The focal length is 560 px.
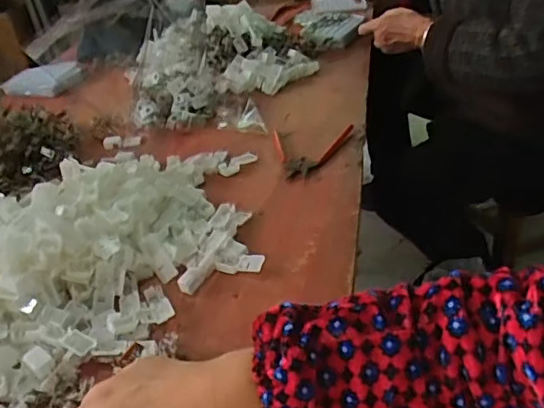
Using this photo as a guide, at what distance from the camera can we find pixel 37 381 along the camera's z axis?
0.494 meters

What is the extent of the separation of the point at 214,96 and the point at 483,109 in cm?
45.7

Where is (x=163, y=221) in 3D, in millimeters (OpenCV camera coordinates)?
(-125, 20, 652)

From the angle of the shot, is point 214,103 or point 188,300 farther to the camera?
point 214,103

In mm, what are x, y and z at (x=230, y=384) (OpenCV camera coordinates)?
(-25, 111, 341)

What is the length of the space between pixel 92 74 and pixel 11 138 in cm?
37.7

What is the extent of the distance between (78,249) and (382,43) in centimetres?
69.3

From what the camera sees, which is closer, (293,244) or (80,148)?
(293,244)

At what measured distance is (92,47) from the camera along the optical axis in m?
1.184

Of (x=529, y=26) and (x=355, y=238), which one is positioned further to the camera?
(x=529, y=26)

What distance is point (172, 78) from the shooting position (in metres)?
0.908

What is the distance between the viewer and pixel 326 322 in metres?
0.340

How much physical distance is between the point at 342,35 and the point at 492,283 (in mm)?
845

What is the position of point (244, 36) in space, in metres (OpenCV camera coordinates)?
(-0.047, -0.300, 1.014)

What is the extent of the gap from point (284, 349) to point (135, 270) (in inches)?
12.32

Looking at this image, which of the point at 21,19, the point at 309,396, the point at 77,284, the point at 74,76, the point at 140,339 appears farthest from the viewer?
the point at 21,19

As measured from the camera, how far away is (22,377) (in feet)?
1.630

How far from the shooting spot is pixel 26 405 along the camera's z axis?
1.545ft

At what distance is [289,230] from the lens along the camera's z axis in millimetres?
636

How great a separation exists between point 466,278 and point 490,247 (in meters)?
0.977

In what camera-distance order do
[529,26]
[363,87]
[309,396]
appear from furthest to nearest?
[363,87] > [529,26] > [309,396]

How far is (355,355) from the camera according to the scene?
32.9 cm

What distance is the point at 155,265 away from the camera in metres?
0.598
